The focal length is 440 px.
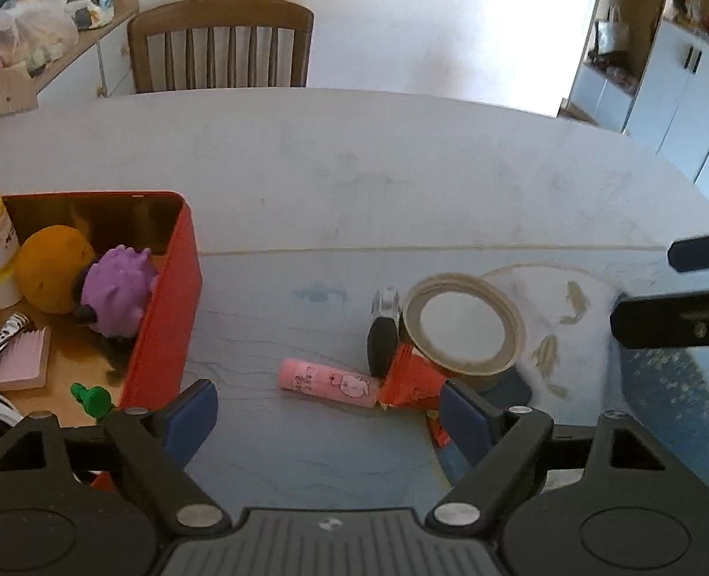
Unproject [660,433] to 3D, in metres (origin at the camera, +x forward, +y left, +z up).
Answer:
(0.229, -0.206, -0.097)

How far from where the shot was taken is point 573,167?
1.524 feet

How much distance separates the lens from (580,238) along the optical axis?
1.195ft

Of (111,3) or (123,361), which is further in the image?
(111,3)

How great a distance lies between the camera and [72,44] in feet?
1.848

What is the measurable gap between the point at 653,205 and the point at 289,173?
1.411 feet

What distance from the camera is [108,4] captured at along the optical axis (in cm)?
71.0

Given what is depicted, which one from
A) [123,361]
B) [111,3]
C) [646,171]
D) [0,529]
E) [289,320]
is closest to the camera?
[0,529]

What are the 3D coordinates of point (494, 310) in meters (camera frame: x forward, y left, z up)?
(0.263, -0.087, -0.014)

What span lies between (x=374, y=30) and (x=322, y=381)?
1.089 metres

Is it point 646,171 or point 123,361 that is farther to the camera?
point 646,171

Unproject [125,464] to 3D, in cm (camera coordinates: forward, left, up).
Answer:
(7.6, 4.7, -3.7)

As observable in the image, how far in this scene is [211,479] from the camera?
19.0 centimetres

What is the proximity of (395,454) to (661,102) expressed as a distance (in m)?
2.634

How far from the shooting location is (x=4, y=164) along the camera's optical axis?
13.96 inches

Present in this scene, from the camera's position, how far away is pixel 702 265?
178 mm

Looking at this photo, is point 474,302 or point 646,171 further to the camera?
point 646,171

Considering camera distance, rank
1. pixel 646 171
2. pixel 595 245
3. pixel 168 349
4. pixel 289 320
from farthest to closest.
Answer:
pixel 646 171, pixel 595 245, pixel 289 320, pixel 168 349

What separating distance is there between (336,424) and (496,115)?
18.63 inches

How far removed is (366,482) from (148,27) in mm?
1056

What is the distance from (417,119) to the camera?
48.2 cm

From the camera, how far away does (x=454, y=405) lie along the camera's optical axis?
5.18 inches

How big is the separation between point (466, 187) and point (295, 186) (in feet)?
0.516
